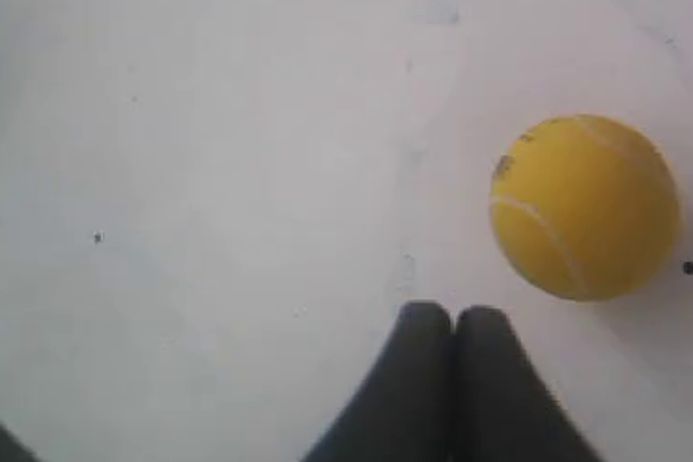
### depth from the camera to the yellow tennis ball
26.6 cm

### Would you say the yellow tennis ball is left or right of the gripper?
right

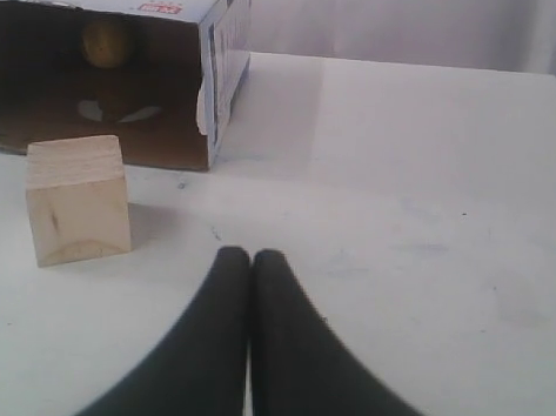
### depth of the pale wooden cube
36.4 cm

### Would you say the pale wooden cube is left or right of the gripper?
left

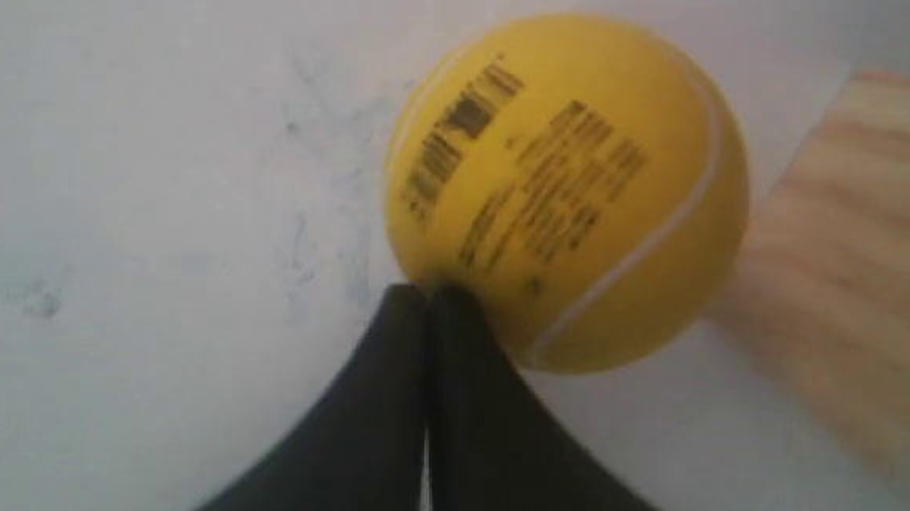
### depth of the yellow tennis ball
11.5 cm

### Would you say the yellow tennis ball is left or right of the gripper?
right

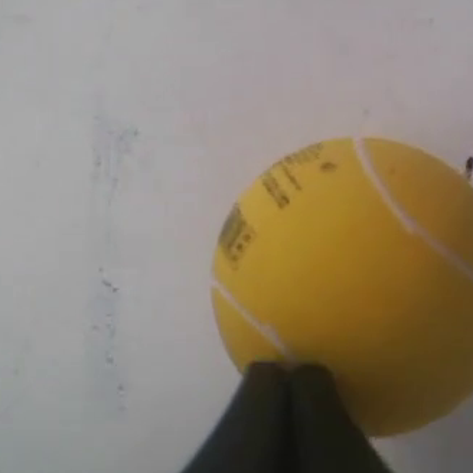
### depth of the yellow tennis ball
12.2 cm

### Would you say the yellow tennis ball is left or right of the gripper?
right

